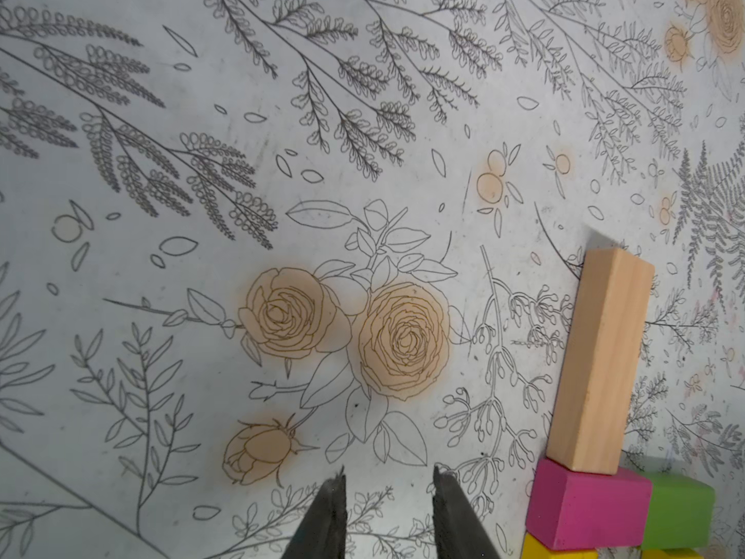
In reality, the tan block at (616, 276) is 0.031 metres wide.
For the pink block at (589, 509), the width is 0.029 metres.
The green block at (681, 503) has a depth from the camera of 0.173 metres.
